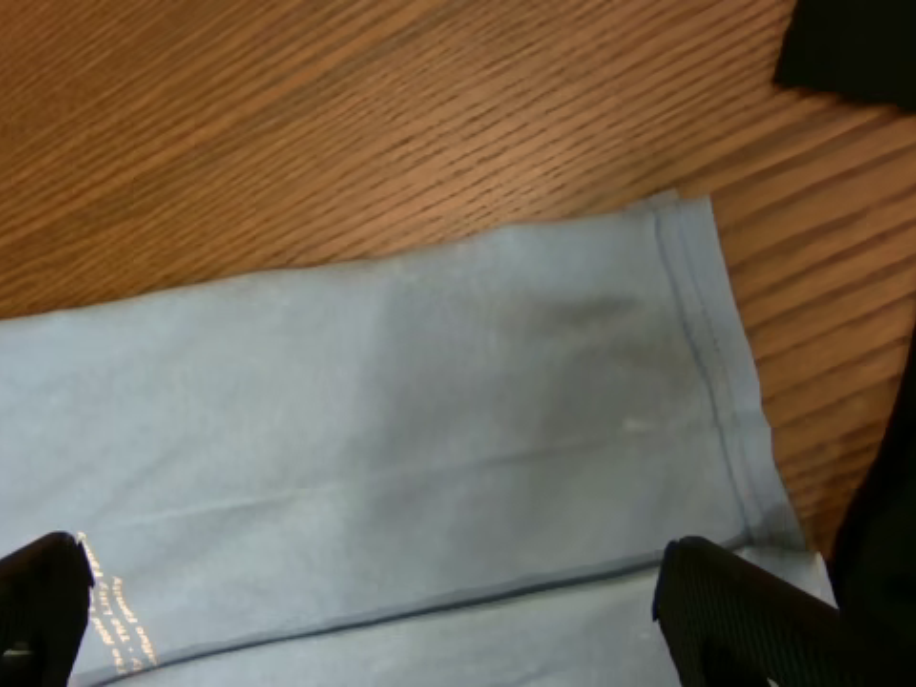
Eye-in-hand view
gripper advance to level with the black garment at pixel column 880, row 50: 4.5 inches
the black garment at pixel column 880, row 50 horizontal offset from tool tip: Right by 5.5 inches
wrist frame vert delta from the tool axis to the black garment at pixel column 880, row 50: Up by 2.9 inches
